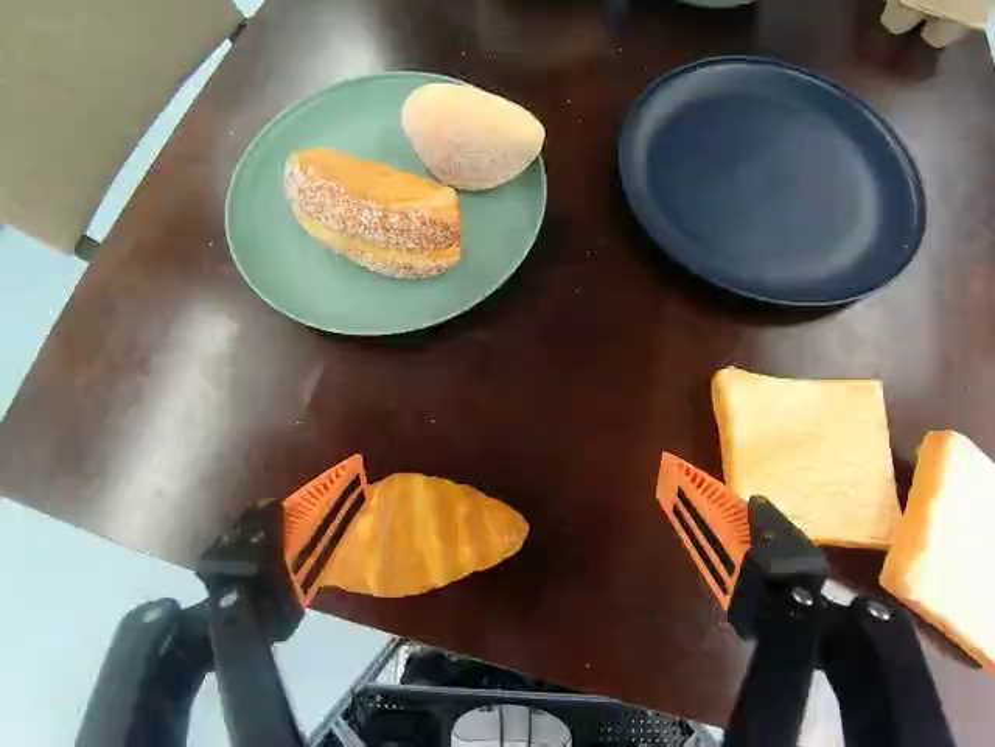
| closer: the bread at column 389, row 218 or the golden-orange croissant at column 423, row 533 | golden-orange croissant |
